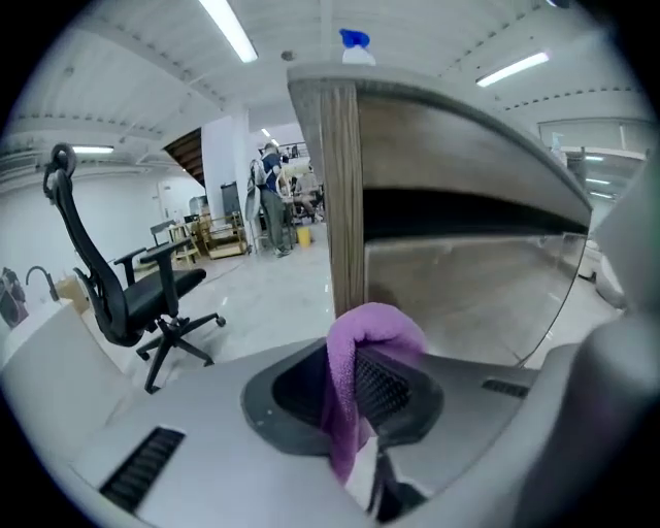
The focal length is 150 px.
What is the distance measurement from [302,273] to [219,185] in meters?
2.641

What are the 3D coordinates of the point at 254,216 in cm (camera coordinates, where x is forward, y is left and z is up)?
(182.6, 99.9, 61.0)

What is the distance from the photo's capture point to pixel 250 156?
2249mm

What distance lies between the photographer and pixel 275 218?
6.472ft

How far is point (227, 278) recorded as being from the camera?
1.620m

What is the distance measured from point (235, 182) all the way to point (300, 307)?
283.4cm

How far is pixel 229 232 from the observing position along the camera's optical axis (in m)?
2.555

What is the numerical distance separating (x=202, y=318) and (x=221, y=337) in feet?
0.570

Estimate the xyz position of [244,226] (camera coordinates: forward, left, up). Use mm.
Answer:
(2478, 1526, 653)

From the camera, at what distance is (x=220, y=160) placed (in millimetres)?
2256

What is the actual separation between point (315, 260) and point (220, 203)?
7.900 ft

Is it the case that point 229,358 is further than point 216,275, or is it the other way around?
point 216,275

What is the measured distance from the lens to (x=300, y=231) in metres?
2.519

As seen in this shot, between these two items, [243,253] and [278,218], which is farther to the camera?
[243,253]

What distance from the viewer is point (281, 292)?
4.259ft

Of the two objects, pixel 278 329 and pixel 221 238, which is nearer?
pixel 278 329

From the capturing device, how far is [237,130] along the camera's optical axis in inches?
75.11

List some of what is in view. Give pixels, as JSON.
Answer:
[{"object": "cloth", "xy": [340, 361]}, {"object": "spray bottle", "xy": [357, 46]}]
